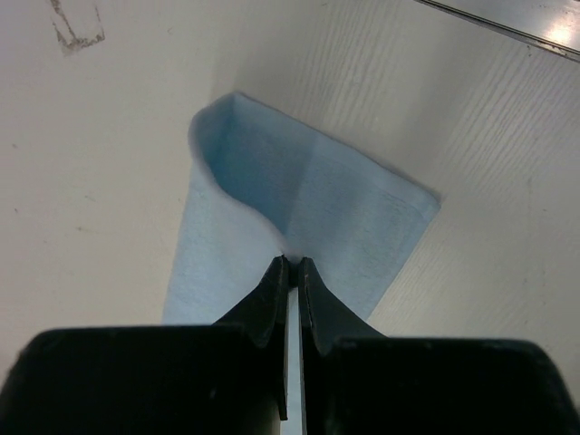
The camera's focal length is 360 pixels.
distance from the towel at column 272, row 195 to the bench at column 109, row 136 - 6 inches
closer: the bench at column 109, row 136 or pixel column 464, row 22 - pixel column 464, row 22
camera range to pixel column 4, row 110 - 12 inches
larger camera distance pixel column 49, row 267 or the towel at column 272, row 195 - pixel column 49, row 267
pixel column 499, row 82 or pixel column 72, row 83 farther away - pixel column 72, row 83
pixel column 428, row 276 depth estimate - 10 inches
